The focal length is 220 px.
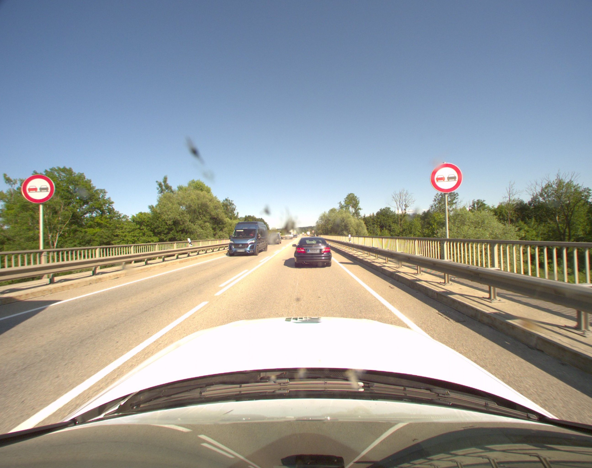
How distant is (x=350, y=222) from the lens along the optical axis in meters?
56.1

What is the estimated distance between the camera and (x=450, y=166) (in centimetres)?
724

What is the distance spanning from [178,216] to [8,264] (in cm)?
3738

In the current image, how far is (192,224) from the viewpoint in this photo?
41000mm

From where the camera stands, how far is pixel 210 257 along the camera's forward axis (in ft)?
51.4

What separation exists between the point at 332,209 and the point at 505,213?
52129 millimetres

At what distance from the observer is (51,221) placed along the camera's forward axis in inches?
1152

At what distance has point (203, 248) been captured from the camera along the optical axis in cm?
1612

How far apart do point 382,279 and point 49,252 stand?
142ft

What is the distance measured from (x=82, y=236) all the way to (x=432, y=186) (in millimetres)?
62214

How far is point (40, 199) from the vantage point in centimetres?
757

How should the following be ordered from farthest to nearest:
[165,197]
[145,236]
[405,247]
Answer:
[165,197] > [145,236] > [405,247]

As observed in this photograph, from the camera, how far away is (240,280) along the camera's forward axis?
24.0 ft

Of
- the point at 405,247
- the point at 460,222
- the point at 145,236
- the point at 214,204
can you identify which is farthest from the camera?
the point at 214,204

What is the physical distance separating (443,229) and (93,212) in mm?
65202

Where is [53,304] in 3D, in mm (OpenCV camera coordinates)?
(-5690, 1638, 5111)

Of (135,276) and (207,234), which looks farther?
(207,234)

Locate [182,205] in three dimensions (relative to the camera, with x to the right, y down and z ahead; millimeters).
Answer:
(-22740, -5250, 42784)

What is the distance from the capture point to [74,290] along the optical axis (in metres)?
6.52

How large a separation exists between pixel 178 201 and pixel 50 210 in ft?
52.3

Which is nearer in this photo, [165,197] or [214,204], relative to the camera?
[165,197]

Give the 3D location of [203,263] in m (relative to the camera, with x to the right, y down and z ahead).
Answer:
(-5.37, 1.69, 12.36)

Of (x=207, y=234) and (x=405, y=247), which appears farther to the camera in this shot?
(x=207, y=234)
